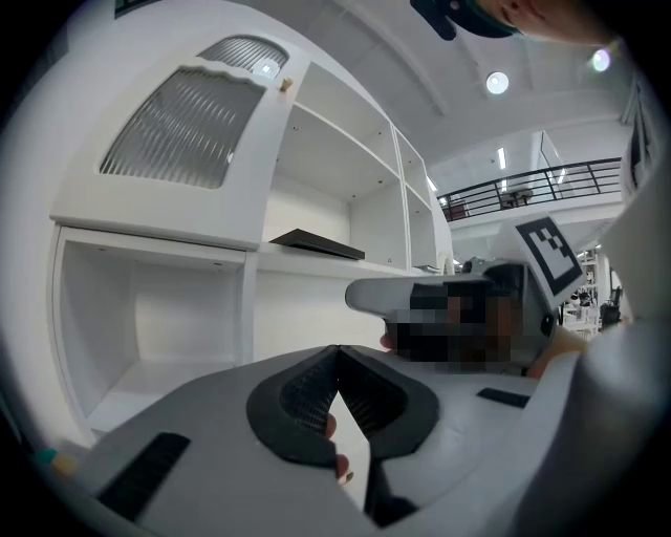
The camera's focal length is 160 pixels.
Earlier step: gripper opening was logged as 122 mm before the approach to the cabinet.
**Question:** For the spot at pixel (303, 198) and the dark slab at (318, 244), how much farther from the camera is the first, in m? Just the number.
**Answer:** 0.295

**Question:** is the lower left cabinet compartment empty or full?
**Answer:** The lower left compartment looks empty.

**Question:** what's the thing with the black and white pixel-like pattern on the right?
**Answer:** a square fiducial marker tag

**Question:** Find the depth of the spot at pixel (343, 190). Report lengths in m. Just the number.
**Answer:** 0.549

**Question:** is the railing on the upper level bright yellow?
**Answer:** no, it's black

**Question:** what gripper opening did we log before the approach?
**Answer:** The logged gripper opening was 122 mm.

